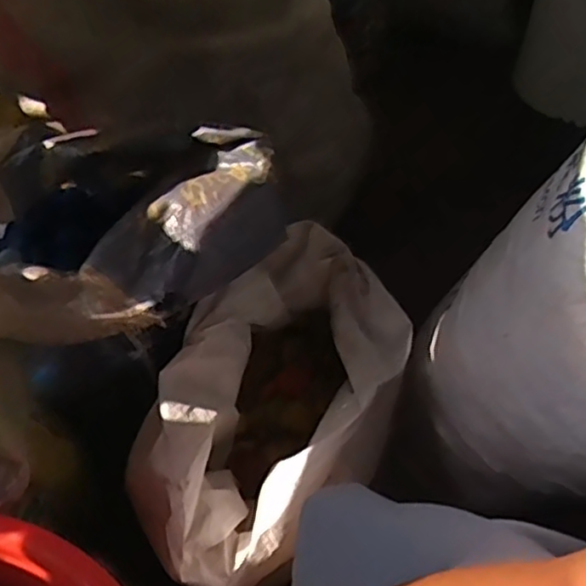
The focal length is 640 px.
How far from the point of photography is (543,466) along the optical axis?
545 millimetres

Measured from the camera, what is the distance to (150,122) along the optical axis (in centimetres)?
76.1

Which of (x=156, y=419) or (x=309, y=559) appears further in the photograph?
(x=156, y=419)

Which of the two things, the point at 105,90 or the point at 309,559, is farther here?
the point at 105,90

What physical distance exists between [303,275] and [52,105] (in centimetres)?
33.9

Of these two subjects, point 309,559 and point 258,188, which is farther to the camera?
point 258,188

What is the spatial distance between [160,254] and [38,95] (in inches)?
11.67

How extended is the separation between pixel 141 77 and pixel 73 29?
0.090m

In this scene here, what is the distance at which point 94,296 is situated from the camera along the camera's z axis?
56.2cm

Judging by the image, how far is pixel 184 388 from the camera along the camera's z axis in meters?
0.642

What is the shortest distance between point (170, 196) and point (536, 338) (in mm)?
335

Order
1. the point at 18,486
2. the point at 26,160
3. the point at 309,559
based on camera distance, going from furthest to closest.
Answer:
the point at 26,160, the point at 18,486, the point at 309,559

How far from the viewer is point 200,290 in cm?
57.4

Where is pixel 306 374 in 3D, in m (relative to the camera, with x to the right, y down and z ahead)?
(0.017, 0.103, 0.808)

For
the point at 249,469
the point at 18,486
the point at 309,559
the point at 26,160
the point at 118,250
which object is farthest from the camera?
the point at 249,469

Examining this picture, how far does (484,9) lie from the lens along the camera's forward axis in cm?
128.0

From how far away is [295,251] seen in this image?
2.370 ft

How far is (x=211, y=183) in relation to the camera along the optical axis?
0.588 metres

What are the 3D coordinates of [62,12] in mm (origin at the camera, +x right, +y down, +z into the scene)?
(-225, -273, 638)

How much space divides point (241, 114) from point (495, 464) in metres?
0.480

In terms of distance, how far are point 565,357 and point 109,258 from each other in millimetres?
381

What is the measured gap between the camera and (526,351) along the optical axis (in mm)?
497

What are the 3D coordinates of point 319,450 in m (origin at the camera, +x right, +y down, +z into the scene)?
(0.023, 0.140, 0.566)
